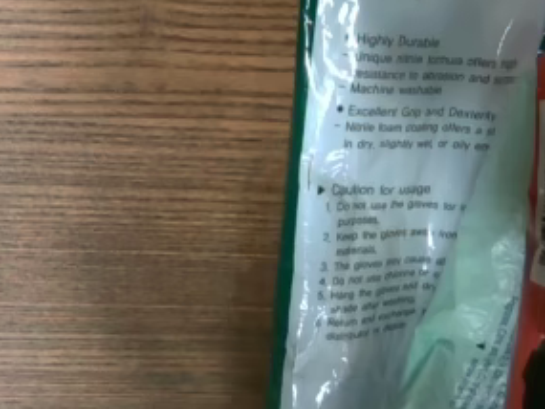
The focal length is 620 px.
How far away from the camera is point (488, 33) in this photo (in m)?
0.134

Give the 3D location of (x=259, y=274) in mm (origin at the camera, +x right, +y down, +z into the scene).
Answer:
(-4, 17, 160)

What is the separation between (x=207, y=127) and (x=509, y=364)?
8.2 cm

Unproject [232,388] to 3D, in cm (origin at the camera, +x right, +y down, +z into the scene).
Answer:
(-1.1, 4.9, 17.0)

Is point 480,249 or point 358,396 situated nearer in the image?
point 480,249

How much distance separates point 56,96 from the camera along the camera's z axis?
0.454ft

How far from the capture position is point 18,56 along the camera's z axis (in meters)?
0.134

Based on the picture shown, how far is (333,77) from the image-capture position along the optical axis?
0.431 ft

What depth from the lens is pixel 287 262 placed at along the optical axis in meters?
0.146

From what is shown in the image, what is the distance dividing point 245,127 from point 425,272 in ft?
0.178

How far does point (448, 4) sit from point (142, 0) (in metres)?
0.065

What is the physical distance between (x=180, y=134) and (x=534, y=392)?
0.089 m

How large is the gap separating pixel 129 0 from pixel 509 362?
11.2 centimetres

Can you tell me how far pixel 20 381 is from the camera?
0.528ft

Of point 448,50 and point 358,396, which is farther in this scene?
point 358,396

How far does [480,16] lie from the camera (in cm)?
13.2

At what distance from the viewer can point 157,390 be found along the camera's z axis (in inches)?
6.59

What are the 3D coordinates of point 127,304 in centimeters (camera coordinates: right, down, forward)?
(-3.7, 2.6, 15.8)

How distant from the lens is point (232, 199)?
0.501 ft

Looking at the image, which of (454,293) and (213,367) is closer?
(454,293)

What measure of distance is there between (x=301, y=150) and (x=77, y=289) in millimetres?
67
